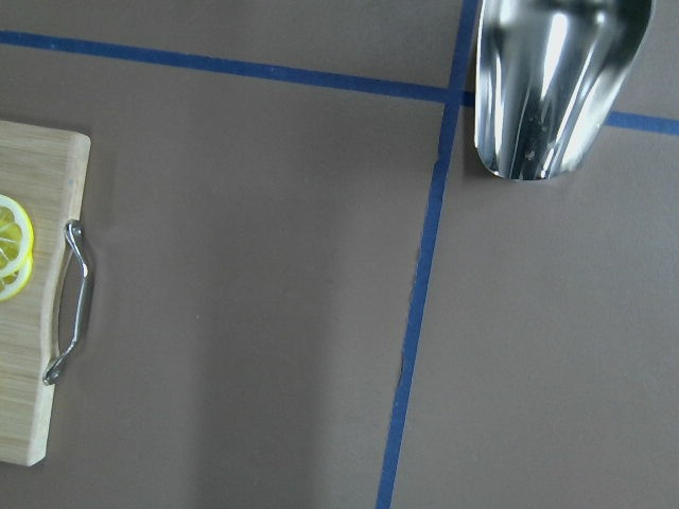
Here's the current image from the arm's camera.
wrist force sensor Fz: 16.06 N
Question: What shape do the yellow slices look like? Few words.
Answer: round, like discs

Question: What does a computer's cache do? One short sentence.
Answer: It keeps frequently used data close by so it can be read faster.

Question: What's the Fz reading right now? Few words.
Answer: 16.06 N

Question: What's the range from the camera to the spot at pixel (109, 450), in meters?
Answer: about 0.360 m

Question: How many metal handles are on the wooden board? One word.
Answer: One

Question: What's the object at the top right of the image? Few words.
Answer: a shiny metal scoop

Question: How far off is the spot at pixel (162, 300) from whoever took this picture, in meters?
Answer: about 0.354 m

